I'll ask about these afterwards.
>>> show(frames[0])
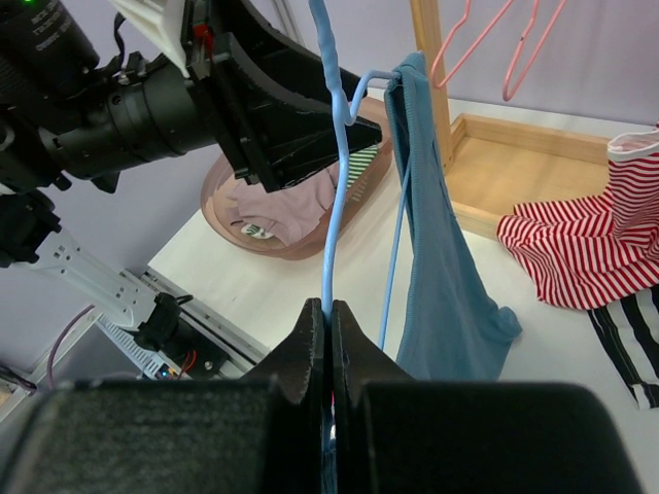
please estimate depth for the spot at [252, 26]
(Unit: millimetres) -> About 248mm.
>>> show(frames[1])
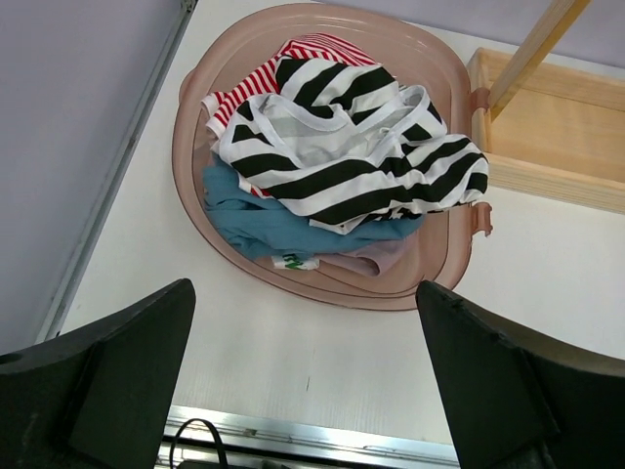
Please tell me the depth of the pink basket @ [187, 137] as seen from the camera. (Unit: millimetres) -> About 412mm.
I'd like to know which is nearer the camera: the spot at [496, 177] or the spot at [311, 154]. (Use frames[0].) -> The spot at [311, 154].
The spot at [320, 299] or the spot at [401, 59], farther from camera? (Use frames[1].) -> The spot at [401, 59].
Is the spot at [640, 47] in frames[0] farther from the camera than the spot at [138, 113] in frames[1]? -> Yes.
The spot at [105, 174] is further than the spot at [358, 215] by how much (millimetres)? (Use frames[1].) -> About 141mm.
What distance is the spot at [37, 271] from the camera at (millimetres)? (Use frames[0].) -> About 490mm.
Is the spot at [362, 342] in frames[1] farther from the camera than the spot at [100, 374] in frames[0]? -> No.
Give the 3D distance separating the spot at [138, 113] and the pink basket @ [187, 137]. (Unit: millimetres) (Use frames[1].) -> About 206mm.
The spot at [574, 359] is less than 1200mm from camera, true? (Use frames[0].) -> Yes.
